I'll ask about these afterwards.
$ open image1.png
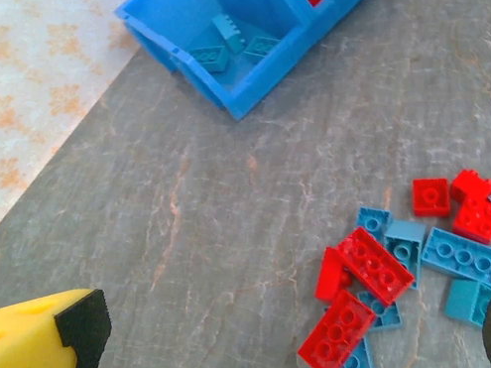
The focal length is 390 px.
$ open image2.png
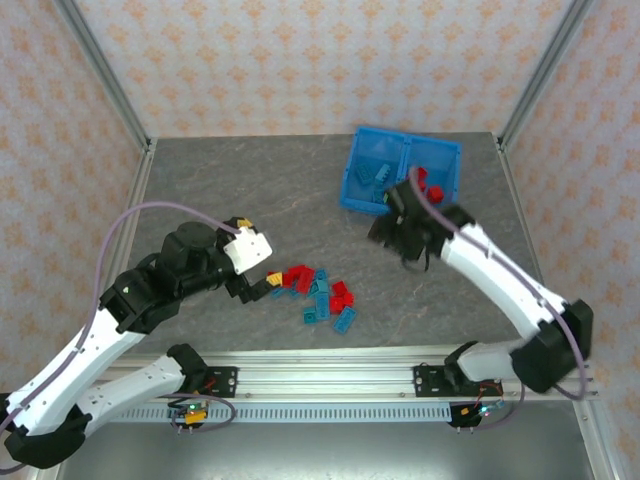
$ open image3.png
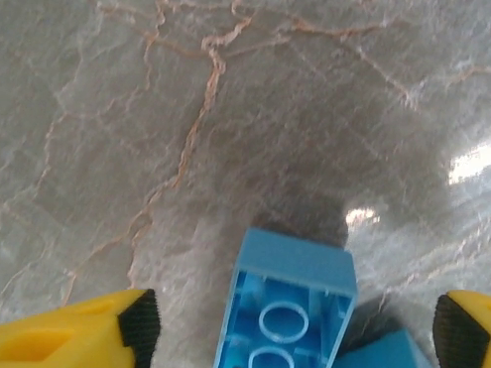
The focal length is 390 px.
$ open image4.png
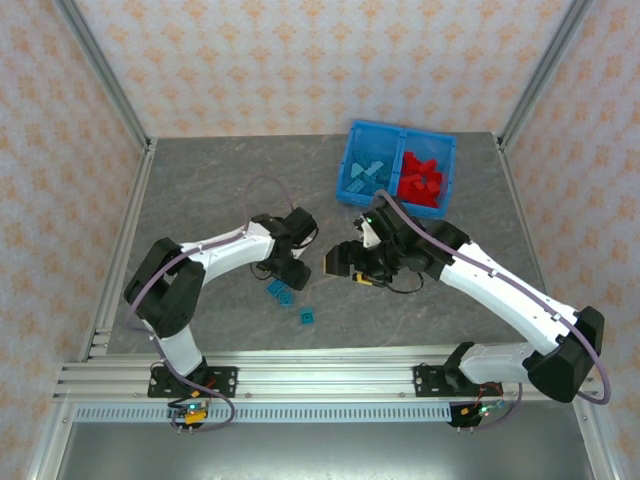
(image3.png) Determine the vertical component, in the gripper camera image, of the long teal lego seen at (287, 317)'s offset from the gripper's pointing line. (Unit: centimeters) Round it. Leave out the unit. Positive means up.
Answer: -1
